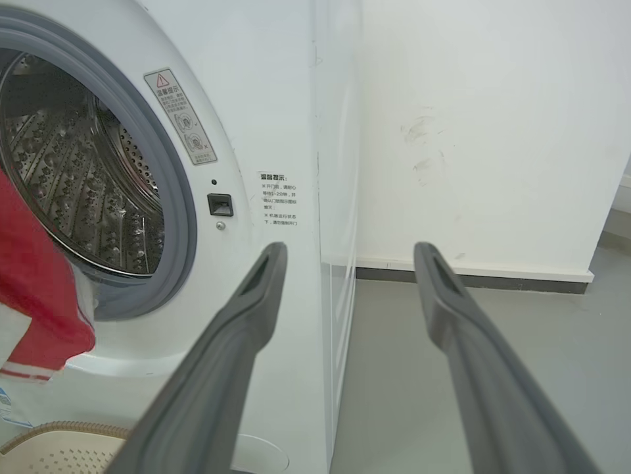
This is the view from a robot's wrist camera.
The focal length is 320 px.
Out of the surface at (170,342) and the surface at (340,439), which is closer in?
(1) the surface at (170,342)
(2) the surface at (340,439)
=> (1)
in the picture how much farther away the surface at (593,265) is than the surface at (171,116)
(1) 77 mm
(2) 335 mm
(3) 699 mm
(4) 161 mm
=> (3)
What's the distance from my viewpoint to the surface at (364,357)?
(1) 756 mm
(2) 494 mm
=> (1)
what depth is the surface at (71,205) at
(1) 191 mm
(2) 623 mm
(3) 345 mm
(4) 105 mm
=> (2)
